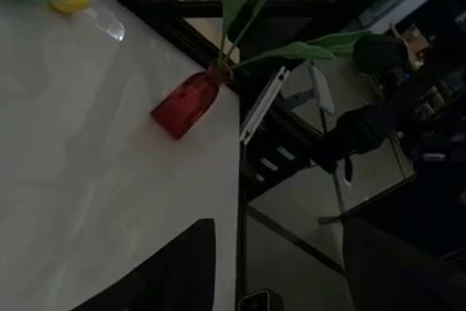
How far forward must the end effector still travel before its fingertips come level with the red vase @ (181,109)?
Roughly 404 millimetres.

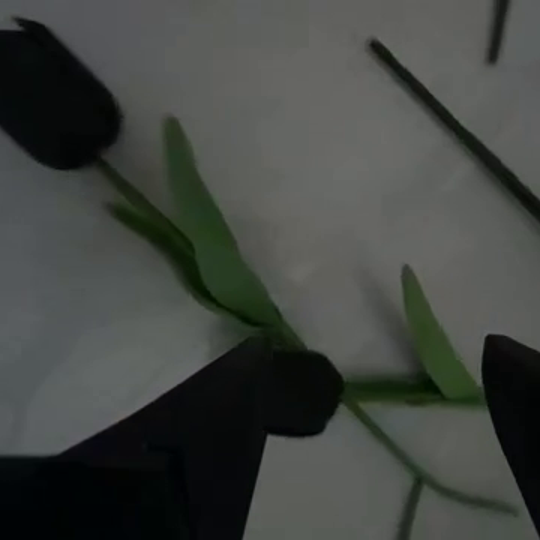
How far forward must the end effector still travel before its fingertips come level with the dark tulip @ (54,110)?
Roughly 68 millimetres.

